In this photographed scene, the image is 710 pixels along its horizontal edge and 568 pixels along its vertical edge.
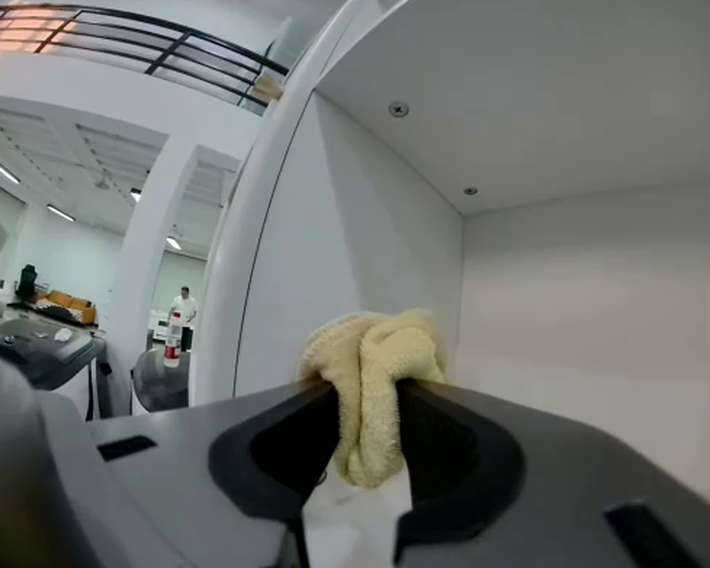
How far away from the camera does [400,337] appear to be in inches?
3.96

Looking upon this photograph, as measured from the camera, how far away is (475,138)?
0.139 meters

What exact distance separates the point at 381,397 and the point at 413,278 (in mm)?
119

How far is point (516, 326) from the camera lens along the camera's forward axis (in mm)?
200

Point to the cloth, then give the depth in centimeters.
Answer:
(372, 387), 9.1 centimeters

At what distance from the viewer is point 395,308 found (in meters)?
0.171

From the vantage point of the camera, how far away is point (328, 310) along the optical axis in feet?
0.436

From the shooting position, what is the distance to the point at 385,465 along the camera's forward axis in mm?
84

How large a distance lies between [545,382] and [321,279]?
0.779 feet

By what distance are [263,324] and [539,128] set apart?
227 mm

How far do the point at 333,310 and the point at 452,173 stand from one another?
176mm

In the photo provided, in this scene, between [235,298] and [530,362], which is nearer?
[235,298]

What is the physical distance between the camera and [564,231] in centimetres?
17.0

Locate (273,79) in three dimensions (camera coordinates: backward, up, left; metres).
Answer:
(-0.126, 0.157, 0.067)

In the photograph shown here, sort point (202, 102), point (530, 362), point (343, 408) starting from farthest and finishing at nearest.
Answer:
point (202, 102), point (530, 362), point (343, 408)

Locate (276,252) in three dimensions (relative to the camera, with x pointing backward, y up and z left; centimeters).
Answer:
(-11.3, 1.7, 4.2)

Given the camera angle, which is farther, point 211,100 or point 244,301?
point 211,100

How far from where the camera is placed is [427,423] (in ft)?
0.228
